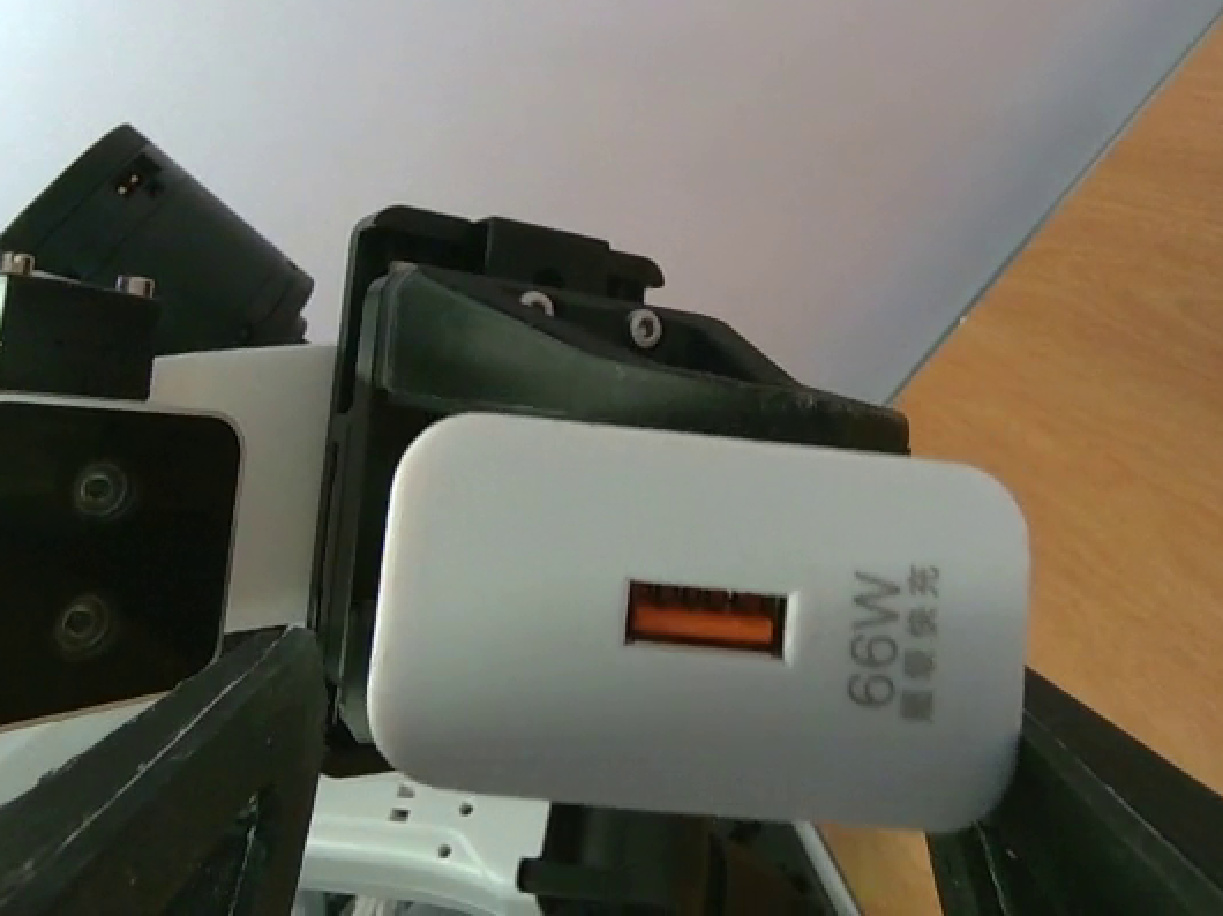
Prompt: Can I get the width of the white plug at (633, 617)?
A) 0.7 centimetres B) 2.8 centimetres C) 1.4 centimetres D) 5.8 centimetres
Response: B

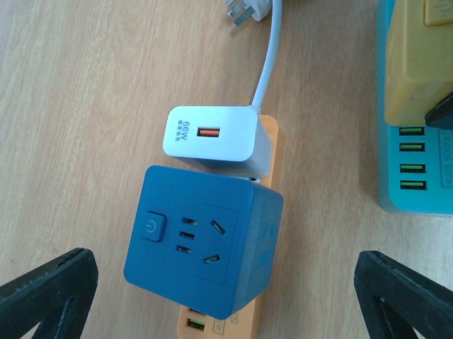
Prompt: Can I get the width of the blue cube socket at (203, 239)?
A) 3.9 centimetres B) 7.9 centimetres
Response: B

